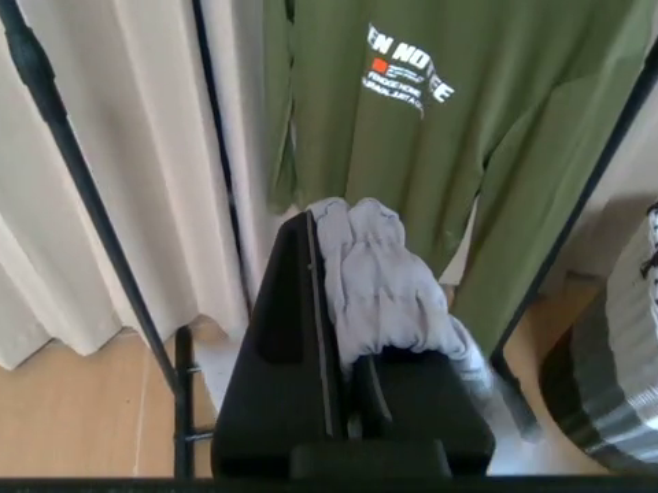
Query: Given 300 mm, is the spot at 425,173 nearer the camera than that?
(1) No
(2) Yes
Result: 1
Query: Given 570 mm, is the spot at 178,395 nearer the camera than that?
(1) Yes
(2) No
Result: 2
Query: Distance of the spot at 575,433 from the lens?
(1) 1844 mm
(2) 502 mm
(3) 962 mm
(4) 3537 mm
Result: 3
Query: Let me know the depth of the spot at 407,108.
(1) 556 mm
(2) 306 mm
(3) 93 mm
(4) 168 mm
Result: 1
